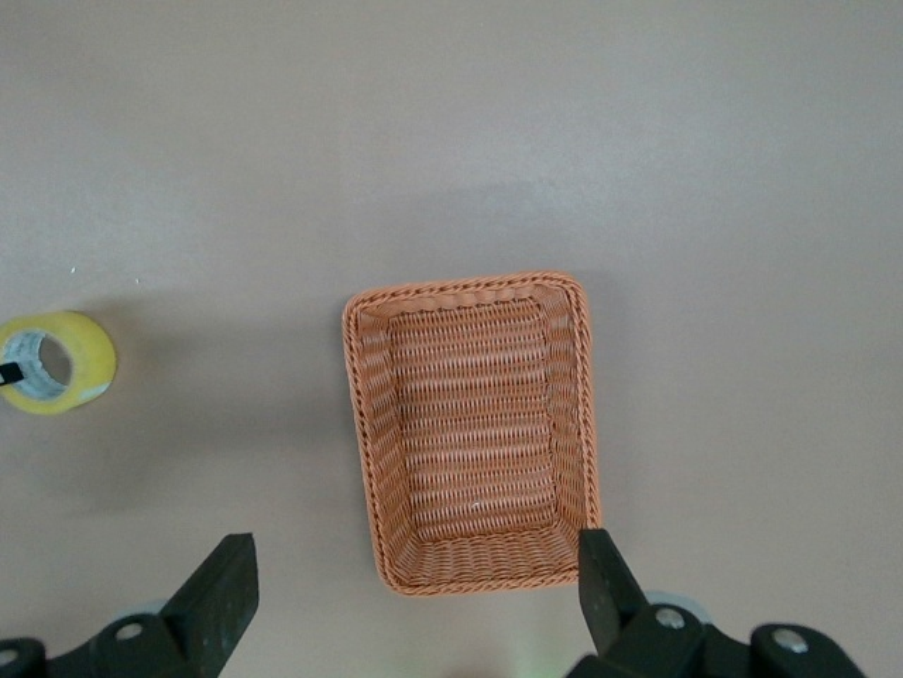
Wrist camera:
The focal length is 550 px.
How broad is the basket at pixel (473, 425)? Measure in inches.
9.5 in
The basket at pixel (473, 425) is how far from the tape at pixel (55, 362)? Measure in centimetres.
48.8 cm
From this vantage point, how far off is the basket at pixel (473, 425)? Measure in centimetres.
61.9 cm
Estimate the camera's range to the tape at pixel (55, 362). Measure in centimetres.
62.6 cm
